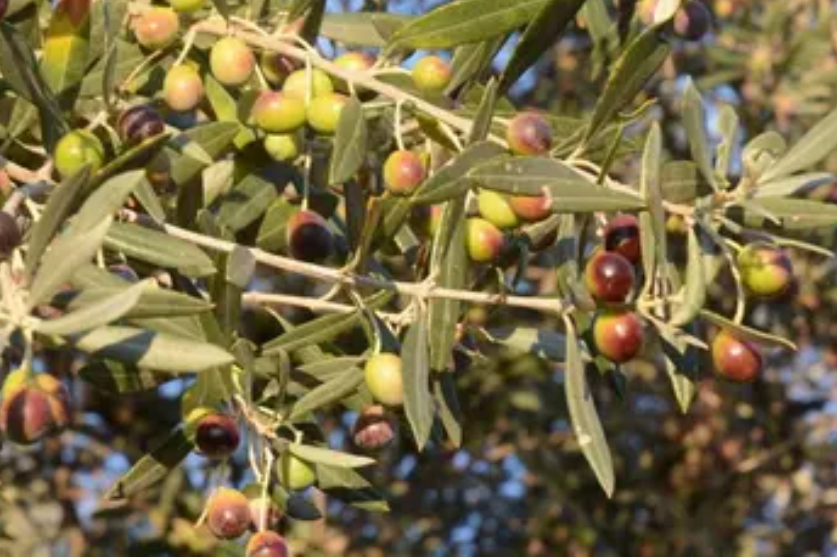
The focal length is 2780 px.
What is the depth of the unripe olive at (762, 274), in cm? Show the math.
Endpoints: (738, 270), (793, 270)
Real size ≈ 1.9 cm
Size in pixels = 793 - 738 = 55 px
Depth = focal length × real size / size in pixels = 2780 × 1.9 / 55 = 96.0 cm
